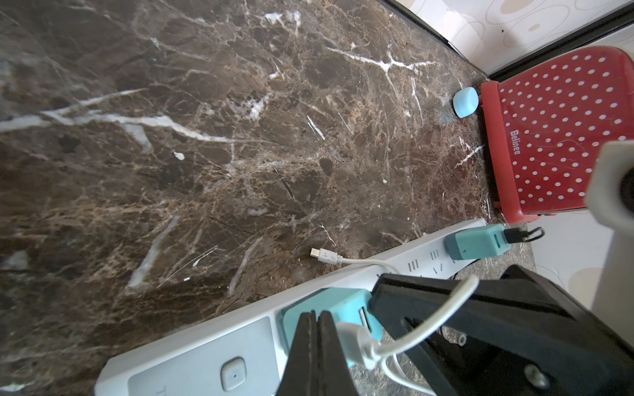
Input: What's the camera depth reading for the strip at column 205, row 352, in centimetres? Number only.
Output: 11.0
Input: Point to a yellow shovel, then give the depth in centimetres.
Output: Not in the image.
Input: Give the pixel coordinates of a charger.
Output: column 343, row 300
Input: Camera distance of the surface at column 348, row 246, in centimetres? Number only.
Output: 21.5
